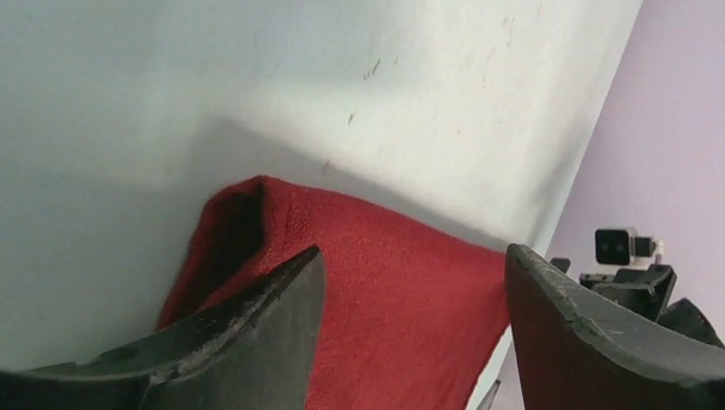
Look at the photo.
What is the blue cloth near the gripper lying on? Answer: The cloth is red, and it lies on a pale surface.
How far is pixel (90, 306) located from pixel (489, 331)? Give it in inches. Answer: 16.1 in
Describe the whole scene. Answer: A red cloth with a folded edge rests on a whitish surface that has a few small dark marks. Two dark gripper fingers reach in from the bottom of the view. Beyond the surface's edge, on the right, there is a pale lilac area and some black mechanical-looking equipment.
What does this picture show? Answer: A red cloth lies on a pale, marked surface between two dark gripper fingers, with part of a black device visible at the right.
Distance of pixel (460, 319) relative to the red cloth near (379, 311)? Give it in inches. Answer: 5.6 in
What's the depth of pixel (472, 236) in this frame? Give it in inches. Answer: 12.2 in
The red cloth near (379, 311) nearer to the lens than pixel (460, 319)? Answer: yes
